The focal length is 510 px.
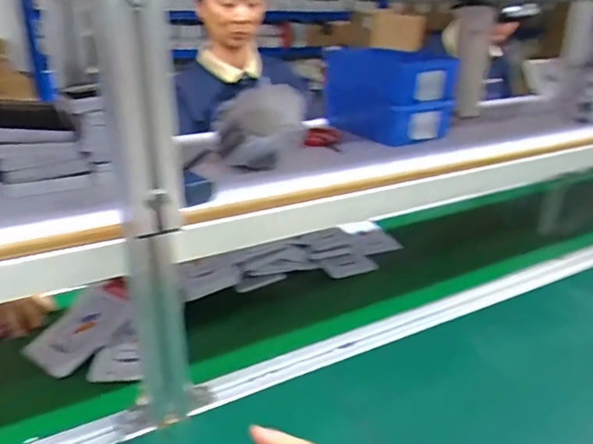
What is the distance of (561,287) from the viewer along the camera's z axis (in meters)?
0.810

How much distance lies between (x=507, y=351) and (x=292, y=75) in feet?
3.229

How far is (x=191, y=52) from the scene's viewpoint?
4.366ft

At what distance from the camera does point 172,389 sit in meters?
0.545

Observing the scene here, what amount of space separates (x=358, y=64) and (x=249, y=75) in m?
0.610

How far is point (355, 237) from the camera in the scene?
984mm

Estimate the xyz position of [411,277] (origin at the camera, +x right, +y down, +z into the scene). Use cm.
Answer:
(27.8, 13.5, 123.0)

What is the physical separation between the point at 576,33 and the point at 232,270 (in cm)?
99.8

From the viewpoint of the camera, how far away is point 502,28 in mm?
1617

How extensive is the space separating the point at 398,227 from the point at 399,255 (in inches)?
3.14

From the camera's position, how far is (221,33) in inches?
49.80

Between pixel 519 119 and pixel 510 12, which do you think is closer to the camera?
pixel 519 119

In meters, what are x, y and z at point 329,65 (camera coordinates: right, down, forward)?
(0.055, -0.260, 0.842)

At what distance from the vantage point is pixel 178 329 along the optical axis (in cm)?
53.2

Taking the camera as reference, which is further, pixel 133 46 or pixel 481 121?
pixel 481 121

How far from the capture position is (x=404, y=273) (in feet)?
4.049

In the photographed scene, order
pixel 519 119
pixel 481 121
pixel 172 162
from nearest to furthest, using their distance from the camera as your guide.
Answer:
1. pixel 172 162
2. pixel 519 119
3. pixel 481 121

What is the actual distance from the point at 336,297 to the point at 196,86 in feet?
2.229

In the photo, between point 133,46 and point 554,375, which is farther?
point 554,375

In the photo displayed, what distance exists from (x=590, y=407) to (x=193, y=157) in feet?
2.714

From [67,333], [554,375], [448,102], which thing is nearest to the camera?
[67,333]

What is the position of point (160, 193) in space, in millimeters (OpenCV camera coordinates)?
(-109, -23, 409)

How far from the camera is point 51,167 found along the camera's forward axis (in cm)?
57.5
